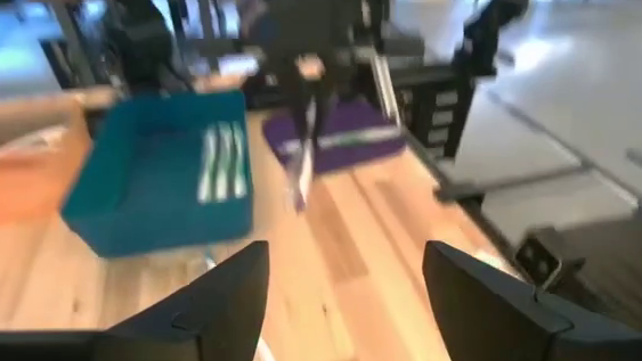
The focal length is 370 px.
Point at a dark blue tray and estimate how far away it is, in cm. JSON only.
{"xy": [136, 212], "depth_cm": 34.9}
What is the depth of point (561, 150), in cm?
205.3
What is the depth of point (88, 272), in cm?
37.5
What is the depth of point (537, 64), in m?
3.008
